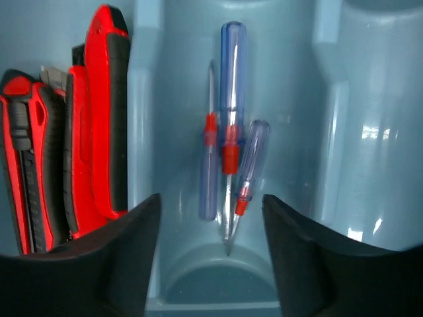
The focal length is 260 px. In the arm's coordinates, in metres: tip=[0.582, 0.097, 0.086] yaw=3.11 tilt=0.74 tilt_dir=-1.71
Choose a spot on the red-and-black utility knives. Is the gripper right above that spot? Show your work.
Red-and-black utility knives: at (106, 99)
Where the gripper would land: (204, 178)
Error right in the picture ≈ -0.064 m
Error up in the picture ≈ 0.061 m
Picture right, in the arm's axes = (cos(yaw), sin(yaw)) = (cos(3.11), sin(3.11)) = (-1.000, 0.032)
Picture up, in the arm's axes = (-sin(yaw), cos(yaw)) = (-0.032, -1.000)
Move = error right × picture right + error up × picture up = -0.064 × (-1.000, 0.032) + 0.061 × (-0.032, -1.000) = (0.062, -0.063) m
Target = tip + move = (0.582, 0.097) + (0.062, -0.063) = (0.644, 0.034) m
Distance to move = √(0.062² + (-0.063)²) = 0.088 m
Lined up (within 0.02 m)? 0.088 ≥ 0.02, so no
